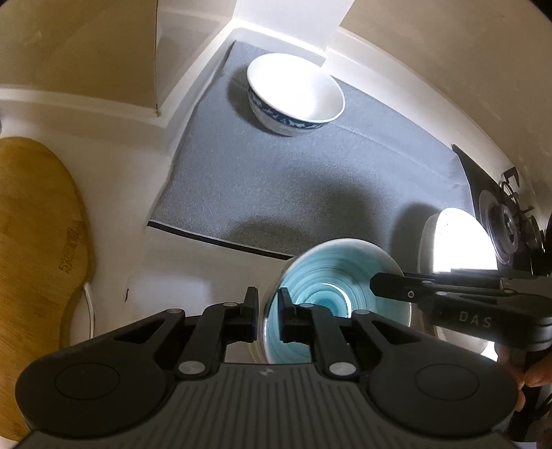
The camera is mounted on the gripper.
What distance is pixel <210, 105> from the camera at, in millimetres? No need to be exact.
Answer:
256
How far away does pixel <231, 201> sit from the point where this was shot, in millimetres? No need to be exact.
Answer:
237
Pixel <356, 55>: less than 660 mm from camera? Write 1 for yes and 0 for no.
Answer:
1
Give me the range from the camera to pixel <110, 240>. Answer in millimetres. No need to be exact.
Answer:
198
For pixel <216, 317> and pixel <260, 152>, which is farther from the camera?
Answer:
pixel <260, 152>
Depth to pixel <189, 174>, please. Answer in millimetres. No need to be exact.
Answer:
230
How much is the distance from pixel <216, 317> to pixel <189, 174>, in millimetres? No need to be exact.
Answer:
174
